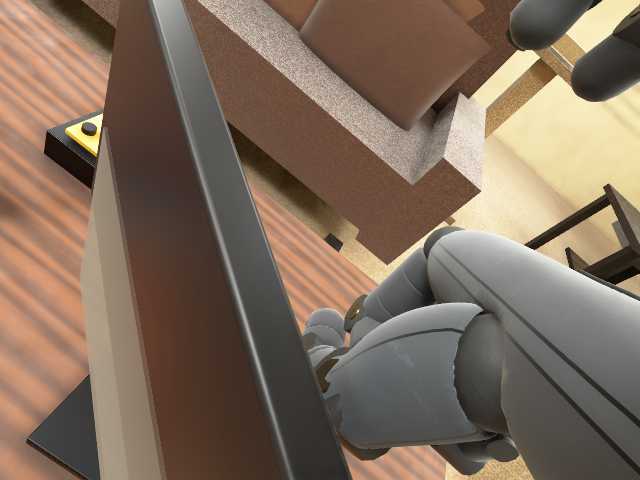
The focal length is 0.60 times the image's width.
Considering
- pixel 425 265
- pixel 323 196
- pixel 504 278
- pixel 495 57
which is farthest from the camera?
pixel 495 57

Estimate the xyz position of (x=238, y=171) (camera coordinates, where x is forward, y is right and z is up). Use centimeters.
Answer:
(9.7, -2.0, 1.7)

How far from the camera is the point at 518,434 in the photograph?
6.6cm

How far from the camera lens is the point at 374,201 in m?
1.508

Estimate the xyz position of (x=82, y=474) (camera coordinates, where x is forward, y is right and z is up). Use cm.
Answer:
(32.7, -19.8, -19.5)

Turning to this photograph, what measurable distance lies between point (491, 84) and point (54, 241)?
5.062 meters

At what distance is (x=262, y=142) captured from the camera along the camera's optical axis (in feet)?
5.028

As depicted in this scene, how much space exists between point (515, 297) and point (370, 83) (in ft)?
5.353

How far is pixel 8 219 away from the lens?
0.420 metres

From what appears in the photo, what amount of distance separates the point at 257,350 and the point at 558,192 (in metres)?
5.809

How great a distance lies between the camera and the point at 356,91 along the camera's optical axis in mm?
1619

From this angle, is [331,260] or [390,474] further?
[331,260]

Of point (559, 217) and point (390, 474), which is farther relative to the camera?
point (559, 217)

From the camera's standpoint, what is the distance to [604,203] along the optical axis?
110.68 inches

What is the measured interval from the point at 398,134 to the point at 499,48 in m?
0.704

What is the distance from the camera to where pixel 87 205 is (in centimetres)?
47.9

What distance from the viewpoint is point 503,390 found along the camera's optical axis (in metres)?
0.071

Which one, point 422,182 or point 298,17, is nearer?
point 422,182

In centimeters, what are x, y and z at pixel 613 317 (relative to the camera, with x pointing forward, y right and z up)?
(6.5, 4.8, -1.3)

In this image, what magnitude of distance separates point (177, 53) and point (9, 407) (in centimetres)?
37.3

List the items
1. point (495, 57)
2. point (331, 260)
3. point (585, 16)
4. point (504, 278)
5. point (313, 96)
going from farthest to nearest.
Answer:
point (585, 16) → point (495, 57) → point (313, 96) → point (331, 260) → point (504, 278)

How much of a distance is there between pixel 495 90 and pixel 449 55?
12.054 feet

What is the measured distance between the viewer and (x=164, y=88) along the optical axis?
0.108m
